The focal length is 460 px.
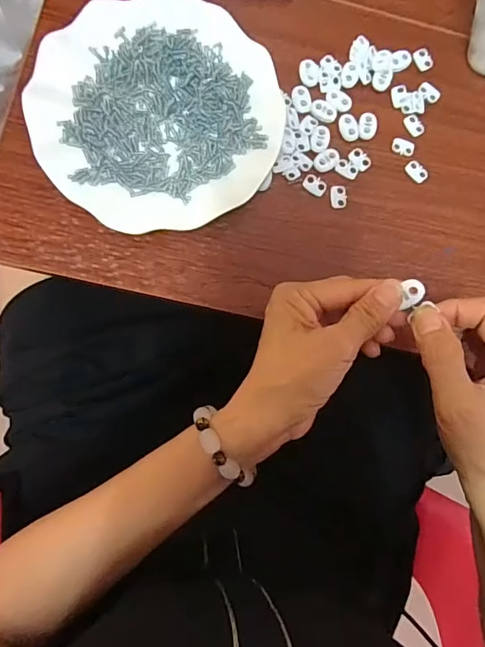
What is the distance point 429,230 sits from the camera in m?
0.376

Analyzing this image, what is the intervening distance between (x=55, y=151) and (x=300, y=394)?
250 mm

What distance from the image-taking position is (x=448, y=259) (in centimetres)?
37.3

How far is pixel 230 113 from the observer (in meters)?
0.361

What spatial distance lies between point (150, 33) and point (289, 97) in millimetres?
119

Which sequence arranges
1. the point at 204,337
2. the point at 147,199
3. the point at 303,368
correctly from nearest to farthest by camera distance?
the point at 303,368 → the point at 147,199 → the point at 204,337

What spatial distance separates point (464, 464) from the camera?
10.47 inches

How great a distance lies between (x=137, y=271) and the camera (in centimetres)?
35.6

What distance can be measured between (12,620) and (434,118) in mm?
461

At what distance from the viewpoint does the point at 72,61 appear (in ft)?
1.161

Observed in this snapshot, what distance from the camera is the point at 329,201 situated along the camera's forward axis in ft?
1.218

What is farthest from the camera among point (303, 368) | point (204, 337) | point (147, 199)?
point (204, 337)

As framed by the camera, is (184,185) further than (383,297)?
Yes

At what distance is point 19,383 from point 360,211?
34.1 cm

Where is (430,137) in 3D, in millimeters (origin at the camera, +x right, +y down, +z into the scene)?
(159, -157, 383)

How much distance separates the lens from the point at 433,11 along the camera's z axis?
0.400m

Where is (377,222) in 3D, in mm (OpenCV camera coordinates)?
(110, -83, 372)

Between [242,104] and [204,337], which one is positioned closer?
[242,104]

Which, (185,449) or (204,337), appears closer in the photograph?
(185,449)

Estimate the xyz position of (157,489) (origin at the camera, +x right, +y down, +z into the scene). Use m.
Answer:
(-0.050, 0.099, 0.279)

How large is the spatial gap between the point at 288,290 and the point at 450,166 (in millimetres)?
210

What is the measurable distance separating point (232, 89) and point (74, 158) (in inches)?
5.20

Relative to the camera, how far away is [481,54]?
38.9cm
